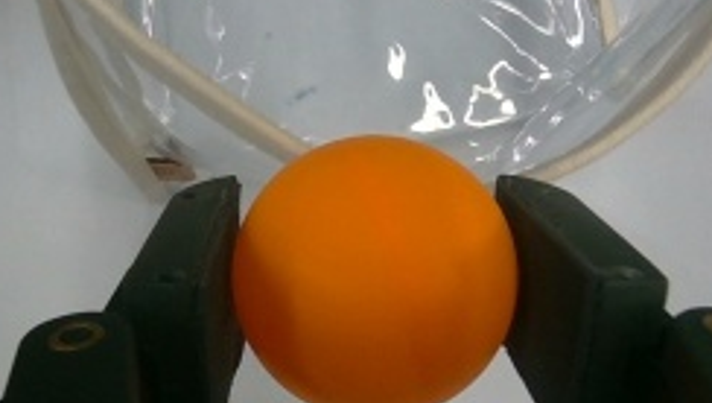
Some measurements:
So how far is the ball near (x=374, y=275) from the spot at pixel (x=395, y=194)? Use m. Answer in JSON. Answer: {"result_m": 0.013}
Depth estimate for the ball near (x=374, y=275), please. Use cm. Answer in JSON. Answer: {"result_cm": 8.7}
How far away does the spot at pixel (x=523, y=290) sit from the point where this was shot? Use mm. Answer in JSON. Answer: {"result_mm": 98}
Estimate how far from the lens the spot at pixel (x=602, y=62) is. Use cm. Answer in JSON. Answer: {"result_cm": 32.7}
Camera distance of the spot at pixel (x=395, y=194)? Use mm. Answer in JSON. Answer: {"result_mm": 93}
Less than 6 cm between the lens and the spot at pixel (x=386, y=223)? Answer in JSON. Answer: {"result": false}
